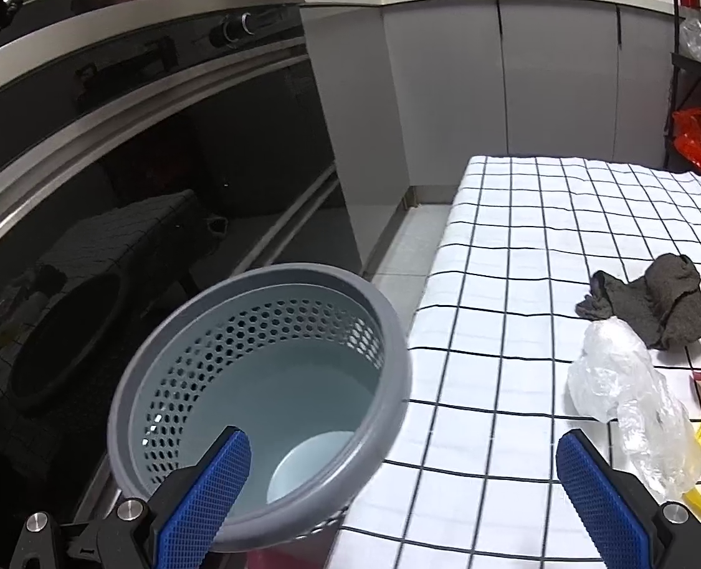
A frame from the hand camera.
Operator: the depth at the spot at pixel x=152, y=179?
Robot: From the lens, the spot at pixel x=152, y=179 is about 40.0cm away.
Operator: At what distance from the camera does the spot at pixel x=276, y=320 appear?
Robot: The range from the camera to the spot at pixel x=276, y=320 is 40.9cm.
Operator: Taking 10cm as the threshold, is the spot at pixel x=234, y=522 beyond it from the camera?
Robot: yes
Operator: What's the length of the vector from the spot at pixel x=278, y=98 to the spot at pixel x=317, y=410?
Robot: Going straight from the spot at pixel x=278, y=98 to the spot at pixel x=317, y=410 covers 51.0cm.
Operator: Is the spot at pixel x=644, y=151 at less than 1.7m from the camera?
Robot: yes
